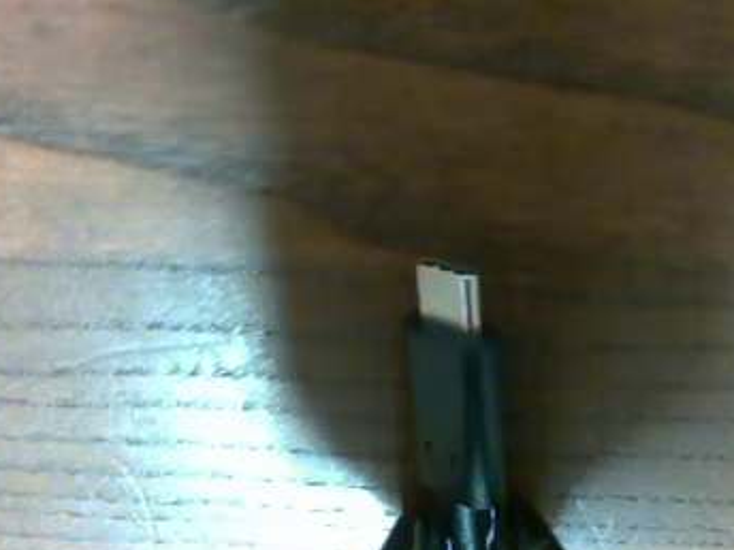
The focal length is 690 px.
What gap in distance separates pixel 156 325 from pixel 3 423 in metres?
0.027

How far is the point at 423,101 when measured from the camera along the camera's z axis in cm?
7.2

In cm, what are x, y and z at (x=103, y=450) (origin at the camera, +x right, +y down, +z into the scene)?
(-3.4, 2.3, 9.4)

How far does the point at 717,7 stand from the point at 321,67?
0.039 meters

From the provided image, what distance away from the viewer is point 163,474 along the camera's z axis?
0.094 metres

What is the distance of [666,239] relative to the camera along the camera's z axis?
0.074 m

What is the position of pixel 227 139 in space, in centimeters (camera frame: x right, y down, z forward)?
(-1.4, -1.4, 7.6)

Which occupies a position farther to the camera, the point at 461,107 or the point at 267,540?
the point at 267,540

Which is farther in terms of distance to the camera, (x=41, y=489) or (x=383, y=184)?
(x=41, y=489)

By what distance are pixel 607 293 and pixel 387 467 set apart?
36 mm

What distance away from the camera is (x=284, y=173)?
0.077 meters

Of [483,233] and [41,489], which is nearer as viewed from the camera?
[483,233]

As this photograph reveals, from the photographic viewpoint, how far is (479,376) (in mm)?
80

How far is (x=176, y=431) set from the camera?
0.299 ft

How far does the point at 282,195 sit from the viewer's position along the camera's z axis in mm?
77

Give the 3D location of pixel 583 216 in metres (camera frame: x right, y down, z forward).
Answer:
(0.024, -0.006, 0.074)

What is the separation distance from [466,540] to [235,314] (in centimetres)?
4.1

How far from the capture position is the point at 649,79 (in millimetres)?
68

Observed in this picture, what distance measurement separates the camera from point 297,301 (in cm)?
8.2

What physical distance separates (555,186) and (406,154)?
1.6 cm
